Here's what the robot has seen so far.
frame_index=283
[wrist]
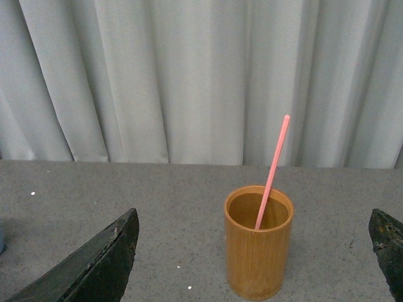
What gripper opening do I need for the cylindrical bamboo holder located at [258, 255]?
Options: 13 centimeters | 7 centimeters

7 centimeters

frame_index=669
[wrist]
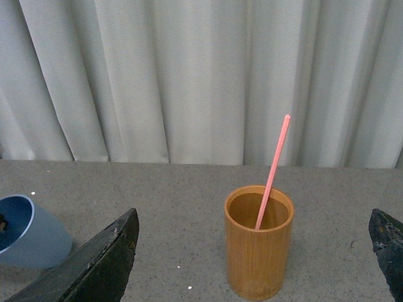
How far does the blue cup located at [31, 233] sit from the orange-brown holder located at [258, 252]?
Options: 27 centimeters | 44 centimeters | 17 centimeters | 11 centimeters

27 centimeters

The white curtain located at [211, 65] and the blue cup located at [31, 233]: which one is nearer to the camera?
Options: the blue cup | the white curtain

the blue cup

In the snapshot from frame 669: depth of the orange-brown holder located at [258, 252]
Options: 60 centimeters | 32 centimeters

32 centimeters

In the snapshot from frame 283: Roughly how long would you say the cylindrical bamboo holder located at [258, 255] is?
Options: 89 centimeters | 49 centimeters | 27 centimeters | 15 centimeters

15 centimeters

